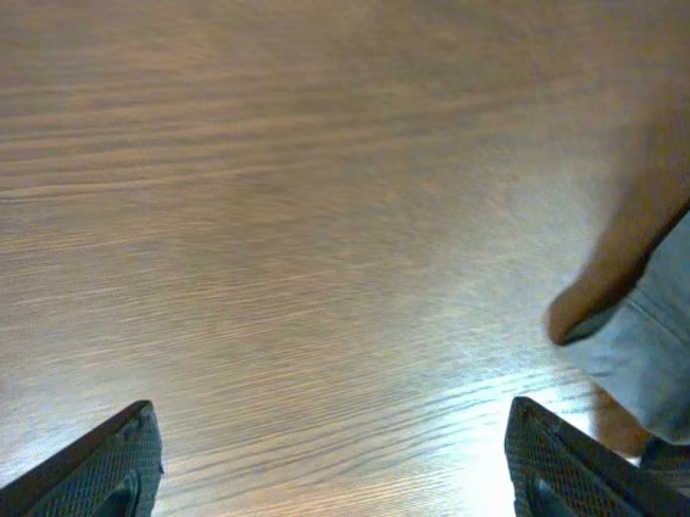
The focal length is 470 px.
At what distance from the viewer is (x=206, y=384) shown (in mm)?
234

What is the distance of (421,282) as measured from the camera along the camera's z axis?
24.2 cm

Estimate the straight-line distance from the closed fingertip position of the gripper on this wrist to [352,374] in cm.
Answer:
15.3

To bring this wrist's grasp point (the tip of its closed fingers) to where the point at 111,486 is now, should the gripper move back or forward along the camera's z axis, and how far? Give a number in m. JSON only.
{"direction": "back", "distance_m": 0.020}

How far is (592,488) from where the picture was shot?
0.066 metres

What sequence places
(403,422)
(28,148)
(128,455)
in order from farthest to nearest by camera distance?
(403,422) → (28,148) → (128,455)

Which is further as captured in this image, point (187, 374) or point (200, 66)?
point (187, 374)

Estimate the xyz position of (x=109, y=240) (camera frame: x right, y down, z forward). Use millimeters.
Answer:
(-109, -8, 213)

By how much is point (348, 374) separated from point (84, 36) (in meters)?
0.199

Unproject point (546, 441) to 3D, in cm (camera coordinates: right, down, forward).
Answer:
(3.4, 3.1, 7.8)

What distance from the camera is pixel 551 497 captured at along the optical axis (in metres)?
0.080

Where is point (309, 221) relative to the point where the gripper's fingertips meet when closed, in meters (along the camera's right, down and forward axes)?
(-0.014, -0.052, 0.132)

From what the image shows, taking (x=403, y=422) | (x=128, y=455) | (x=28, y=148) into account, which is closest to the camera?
(x=128, y=455)

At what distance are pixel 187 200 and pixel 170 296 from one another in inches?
1.86

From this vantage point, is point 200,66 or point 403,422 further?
point 403,422

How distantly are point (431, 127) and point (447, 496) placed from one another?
20.6 cm

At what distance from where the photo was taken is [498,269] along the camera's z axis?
24.7 centimetres

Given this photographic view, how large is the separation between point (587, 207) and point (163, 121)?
0.711 ft

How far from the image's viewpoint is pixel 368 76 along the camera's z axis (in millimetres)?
218

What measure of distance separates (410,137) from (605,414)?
20.0 centimetres

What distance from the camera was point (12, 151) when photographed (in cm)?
20.0

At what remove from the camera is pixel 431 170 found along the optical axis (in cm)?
23.2

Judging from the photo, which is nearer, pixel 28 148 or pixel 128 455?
pixel 128 455

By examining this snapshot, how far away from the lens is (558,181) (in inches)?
9.58

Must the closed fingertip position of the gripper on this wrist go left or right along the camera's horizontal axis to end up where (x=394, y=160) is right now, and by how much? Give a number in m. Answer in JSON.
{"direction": "right", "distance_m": 0.027}

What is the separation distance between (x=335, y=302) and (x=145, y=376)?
101 mm

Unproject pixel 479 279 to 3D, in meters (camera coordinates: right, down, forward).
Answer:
(0.070, 0.011, 0.247)
